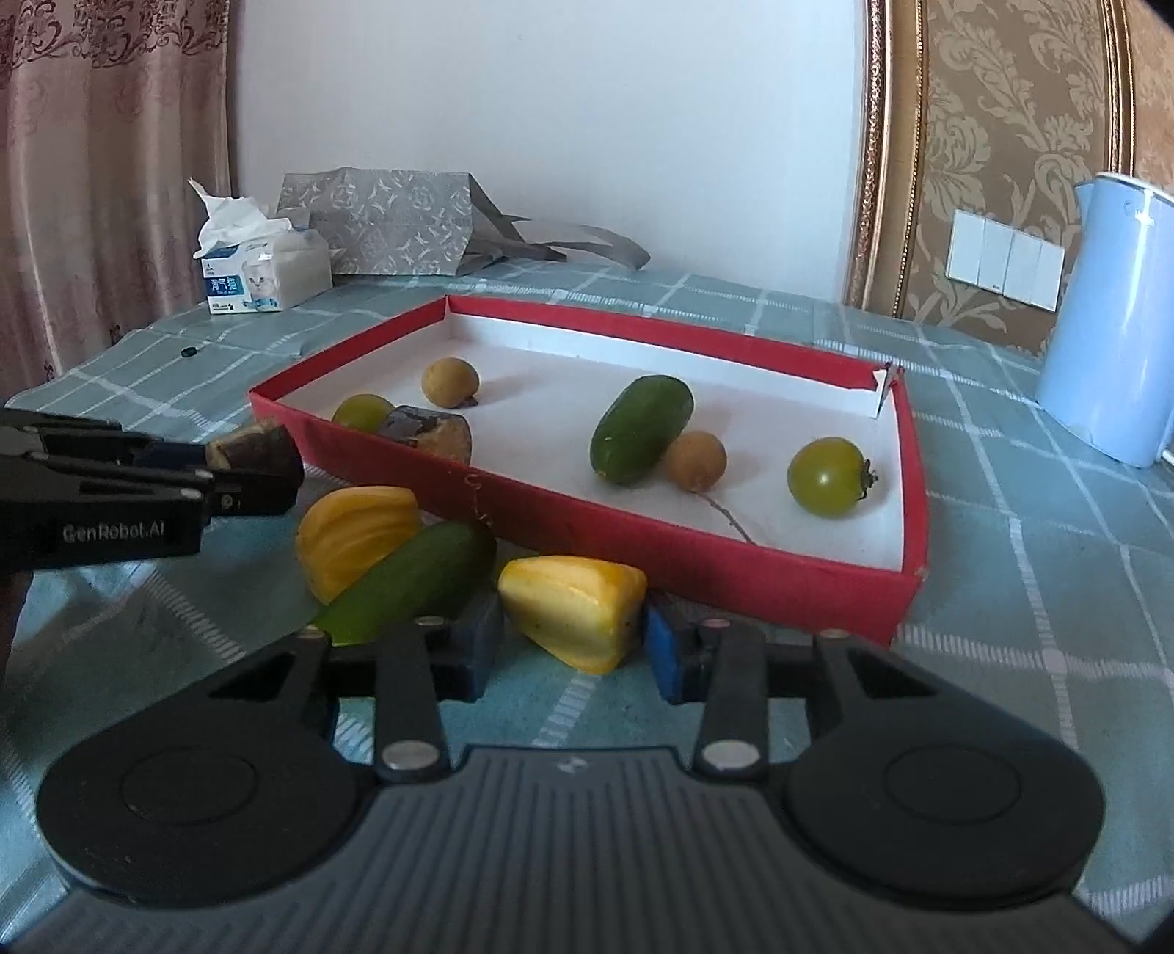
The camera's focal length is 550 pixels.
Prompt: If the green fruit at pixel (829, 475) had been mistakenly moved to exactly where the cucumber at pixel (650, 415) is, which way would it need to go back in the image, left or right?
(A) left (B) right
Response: (B) right

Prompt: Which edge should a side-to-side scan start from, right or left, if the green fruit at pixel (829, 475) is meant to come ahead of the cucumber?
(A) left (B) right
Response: (B) right

